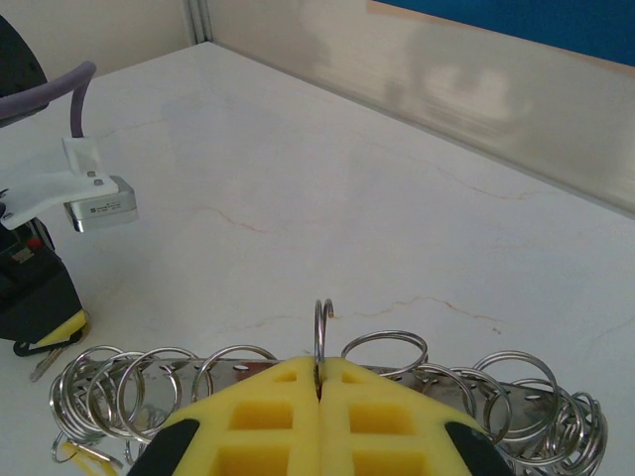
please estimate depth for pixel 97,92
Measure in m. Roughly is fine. 0.60 metres
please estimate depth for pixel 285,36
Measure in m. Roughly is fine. 0.66 metres
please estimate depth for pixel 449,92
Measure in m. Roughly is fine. 0.51 metres
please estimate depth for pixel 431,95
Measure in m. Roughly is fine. 0.53 metres
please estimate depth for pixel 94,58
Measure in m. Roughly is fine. 0.68 metres
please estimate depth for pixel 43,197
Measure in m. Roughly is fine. 0.24 metres
